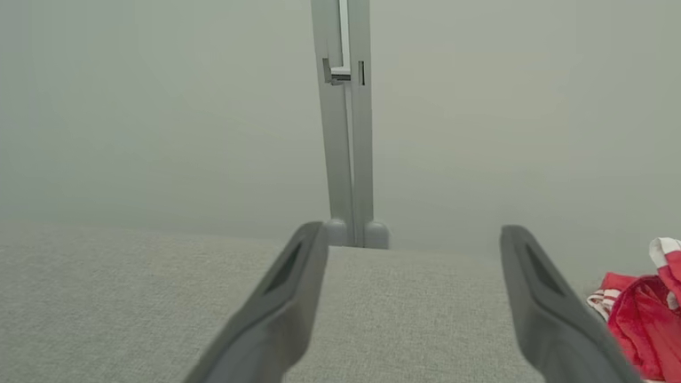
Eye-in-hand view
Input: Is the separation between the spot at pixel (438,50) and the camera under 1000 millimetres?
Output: Yes
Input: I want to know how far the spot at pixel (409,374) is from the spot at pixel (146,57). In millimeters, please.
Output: 652 millimetres
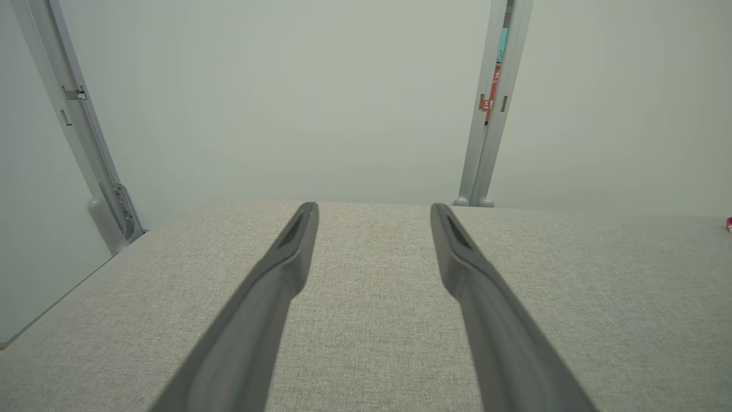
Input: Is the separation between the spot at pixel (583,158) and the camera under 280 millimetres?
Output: No
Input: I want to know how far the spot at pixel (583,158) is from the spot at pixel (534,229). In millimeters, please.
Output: 454 millimetres
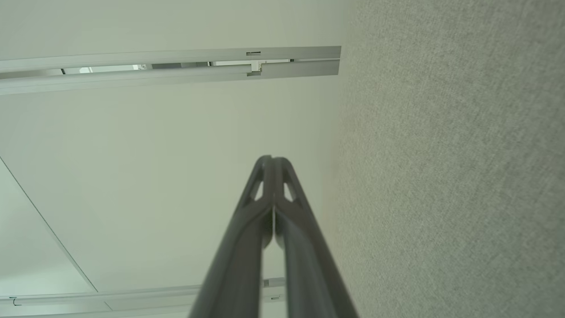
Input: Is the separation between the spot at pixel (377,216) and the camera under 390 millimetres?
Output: Yes
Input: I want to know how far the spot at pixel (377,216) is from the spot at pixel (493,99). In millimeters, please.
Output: 169 millimetres
